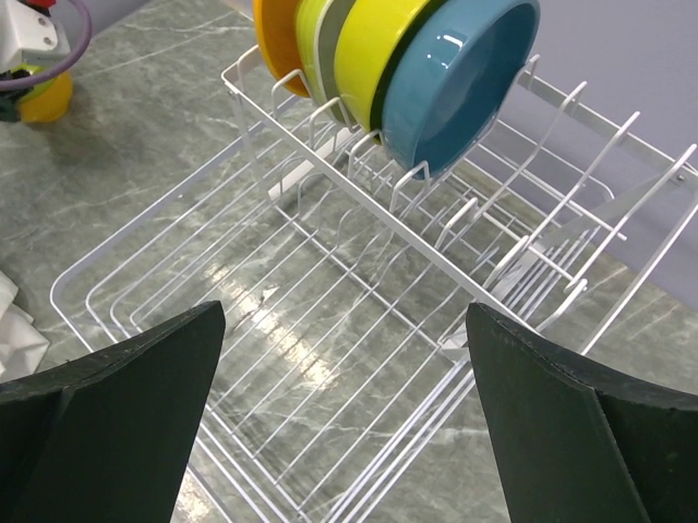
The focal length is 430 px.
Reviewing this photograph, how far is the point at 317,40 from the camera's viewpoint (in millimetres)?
249

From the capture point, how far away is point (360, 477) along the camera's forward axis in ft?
1.288

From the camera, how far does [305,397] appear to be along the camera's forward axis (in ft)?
1.388

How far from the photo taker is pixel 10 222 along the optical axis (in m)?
0.516

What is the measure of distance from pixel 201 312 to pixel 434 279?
365 mm

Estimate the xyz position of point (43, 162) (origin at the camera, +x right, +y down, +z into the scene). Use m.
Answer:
(-0.409, -0.126, 0.552)

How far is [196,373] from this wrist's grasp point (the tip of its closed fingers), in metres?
0.050

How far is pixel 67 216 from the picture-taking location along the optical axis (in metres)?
0.517

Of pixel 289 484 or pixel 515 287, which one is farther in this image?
pixel 515 287

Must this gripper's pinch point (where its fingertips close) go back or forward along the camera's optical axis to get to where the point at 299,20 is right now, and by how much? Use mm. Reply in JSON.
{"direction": "forward", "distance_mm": 110}

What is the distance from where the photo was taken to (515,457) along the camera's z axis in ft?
0.338

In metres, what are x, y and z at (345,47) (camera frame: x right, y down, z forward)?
(-0.007, -0.120, 0.242)

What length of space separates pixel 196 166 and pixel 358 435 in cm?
37.7

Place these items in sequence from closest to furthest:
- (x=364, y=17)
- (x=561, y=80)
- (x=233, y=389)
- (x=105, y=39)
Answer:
(x=364, y=17)
(x=561, y=80)
(x=233, y=389)
(x=105, y=39)

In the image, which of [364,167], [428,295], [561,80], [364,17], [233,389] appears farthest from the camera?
[364,167]

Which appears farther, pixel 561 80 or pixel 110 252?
pixel 110 252

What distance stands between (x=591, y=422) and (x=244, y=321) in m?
0.421

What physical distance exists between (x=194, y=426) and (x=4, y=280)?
0.475 metres

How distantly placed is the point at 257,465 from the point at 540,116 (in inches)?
17.27

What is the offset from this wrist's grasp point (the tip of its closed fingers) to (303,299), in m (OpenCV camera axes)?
(-0.053, 0.025, 0.317)

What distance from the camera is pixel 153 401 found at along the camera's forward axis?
101 mm

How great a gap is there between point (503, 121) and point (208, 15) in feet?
1.620

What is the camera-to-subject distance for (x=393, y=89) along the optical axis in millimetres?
228

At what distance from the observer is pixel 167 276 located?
48.1 cm

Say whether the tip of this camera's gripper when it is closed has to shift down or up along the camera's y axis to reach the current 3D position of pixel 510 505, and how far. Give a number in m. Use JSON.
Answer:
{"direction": "down", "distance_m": 0.043}

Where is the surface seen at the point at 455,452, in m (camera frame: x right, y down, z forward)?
(0.092, 0.182, 0.400)
